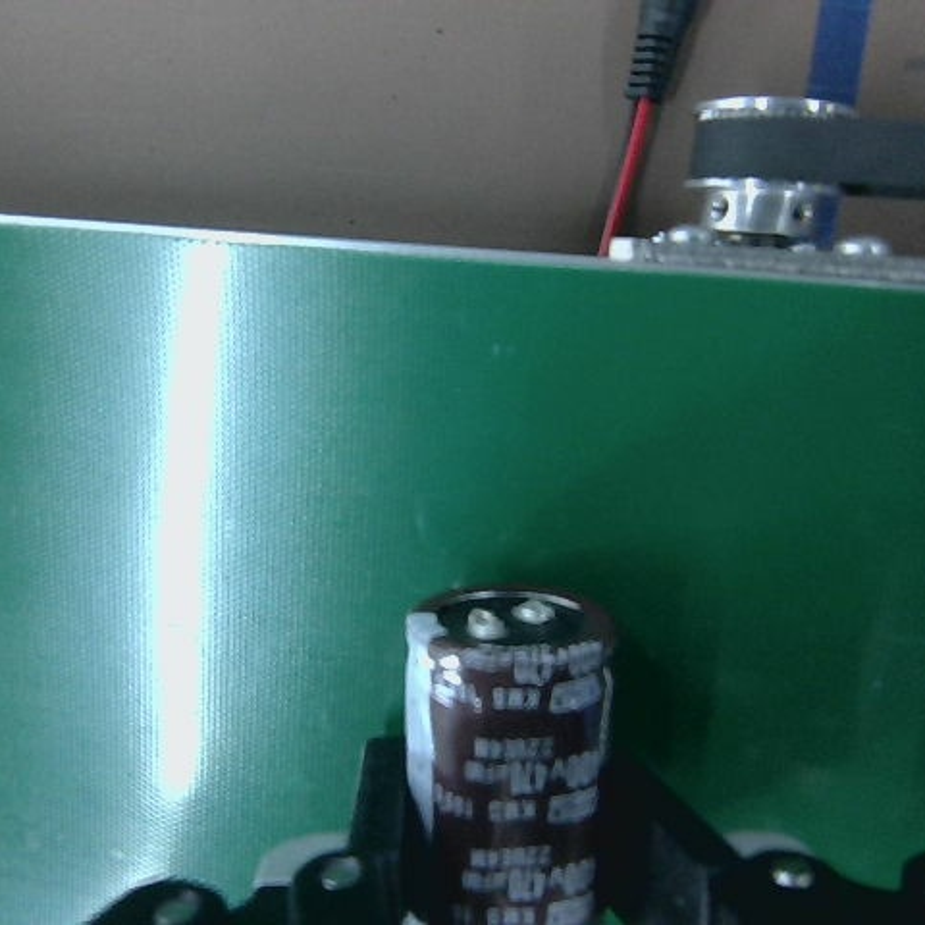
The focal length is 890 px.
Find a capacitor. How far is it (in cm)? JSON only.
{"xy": [509, 688], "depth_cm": 12.0}
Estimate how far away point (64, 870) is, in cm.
17.6
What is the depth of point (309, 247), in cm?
14.1
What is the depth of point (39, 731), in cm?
17.0
